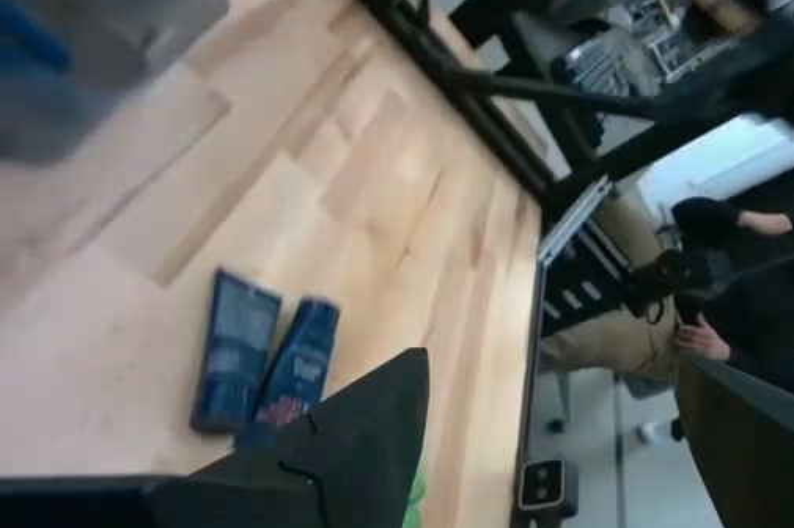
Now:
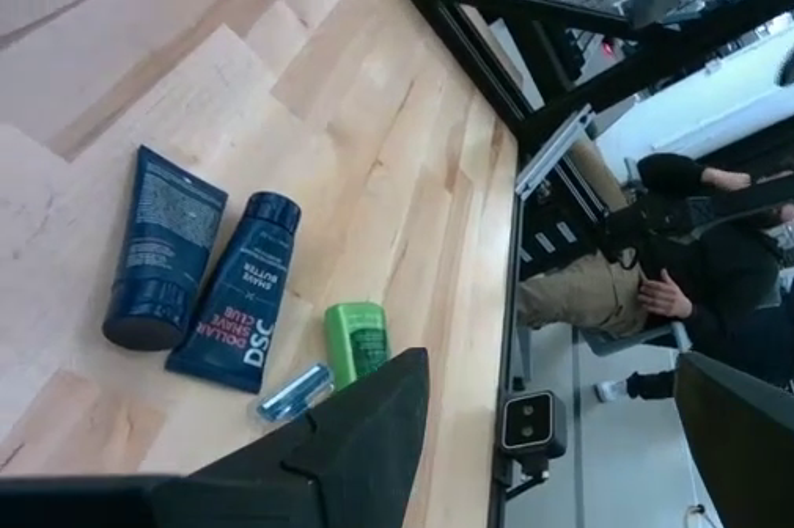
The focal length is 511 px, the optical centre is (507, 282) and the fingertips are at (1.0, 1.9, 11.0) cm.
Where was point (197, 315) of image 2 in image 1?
[257, 405]
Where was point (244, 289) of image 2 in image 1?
[294, 381]
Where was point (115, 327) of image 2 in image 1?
[197, 422]
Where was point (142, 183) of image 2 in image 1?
[218, 300]
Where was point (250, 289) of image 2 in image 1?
[299, 381]
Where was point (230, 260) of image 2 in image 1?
[283, 357]
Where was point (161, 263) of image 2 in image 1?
[231, 367]
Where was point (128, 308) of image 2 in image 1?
[206, 406]
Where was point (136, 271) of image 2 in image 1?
[213, 375]
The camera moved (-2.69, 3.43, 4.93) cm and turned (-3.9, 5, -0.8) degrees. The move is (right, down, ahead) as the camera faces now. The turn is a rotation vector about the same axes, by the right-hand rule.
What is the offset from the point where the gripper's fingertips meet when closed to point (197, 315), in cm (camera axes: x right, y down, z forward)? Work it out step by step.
Same point in image 1: (257, 405)
Lens distortion: small
With the camera's turn undone = (257, 405) rotated by (3.9, -5, 0.8) degrees = (202, 370)
Parallax in y = 370 - 315 = 55 px
Pixels from centre = 370 - 282 = 88 px
Depth = (focal length · move down - pixels from centre · move ahead) / parallax = (511 · 3.43 - 88 · 4.93) / 55 = (1752.73 - 433.84) / 55 = 1318.89 / 55 = 24.0 cm
Right of the camera = (x - centre x) · depth / focal length = (197 - 507) · 24.0 / 511 = -14.6 cm
Down from the camera = (y - centre y) · depth / focal length = (315 - 282) · 24.0 / 511 = 1.5 cm
Offset = (right, down, depth) - fingertips = (-14.6, 1.5, 24.0) - (1.0, 1.9, 11.0) = (-15.6, -0.4, 13.0) cm
Between the fingers? no
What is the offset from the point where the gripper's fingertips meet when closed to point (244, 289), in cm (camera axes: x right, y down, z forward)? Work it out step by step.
Same point in image 1: (294, 381)
Lens distortion: small
With the camera's turn undone = (294, 381) rotated by (3.9, -5, 0.8) degrees = (241, 345)
Parallax in y = 345 - 289 = 56 px
Pixels from centre = 345 - 282 = 63 px
Depth = (focal length · move down - pixels from centre · move ahead) / parallax = (511 · 3.43 - 63 · 4.93) / 56 = (1752.73 - 310.59) / 56 = 1442.14 / 56 = 25.8 cm
Right of the camera = (x - centre x) · depth / focal length = (244 - 507) · 25.8 / 511 = -13.3 cm
Down from the camera = (y - centre y) · depth / focal length = (289 - 282) · 25.8 / 511 = 0.4 cm
Offset = (right, down, depth) - fingertips = (-13.3, 0.4, 25.8) - (1.0, 1.9, 11.0) = (-14.3, -1.5, 14.8) cm
Between the fingers? no
